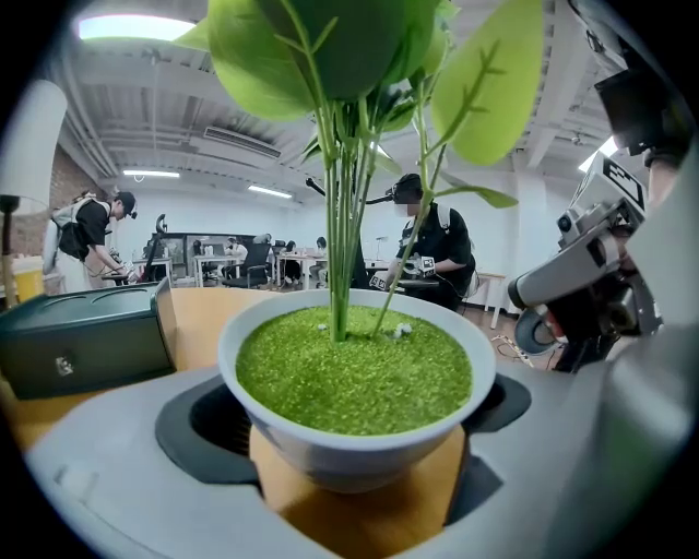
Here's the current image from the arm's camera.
Tell me by how much the spot at pixel (x=378, y=225) is farther from the camera than the spot at pixel (x=485, y=227).
a. 2.30 m
b. 4.73 m
c. 1.11 m
c
how far is it the spot at pixel (x=390, y=221) to the spot at pixel (x=222, y=179)
a. 12.06 m
b. 7.34 m
c. 19.81 m
d. 4.47 m
d
How far is the spot at pixel (x=279, y=250) located from the spot at pixel (x=399, y=162)?
a. 0.84 m
b. 1.71 m
c. 3.49 m
d. 7.10 m
c
Estimate the camera's range to the spot at pixel (x=390, y=221).
a. 3.43 m
b. 2.33 m
c. 5.04 m
a
Am I right that the spot at pixel (x=399, y=162) is closer to the camera than the spot at pixel (x=236, y=194), or not?
a. No
b. Yes
b
What's the straight distance from the spot at pixel (x=236, y=194) over to the spot at pixel (x=378, y=225)?
a. 15.41 m
b. 7.80 m
c. 3.95 m
d. 30.45 m
c
does the camera sit more than 2 m from the spot at pixel (x=222, y=179)
a. Yes
b. No
a
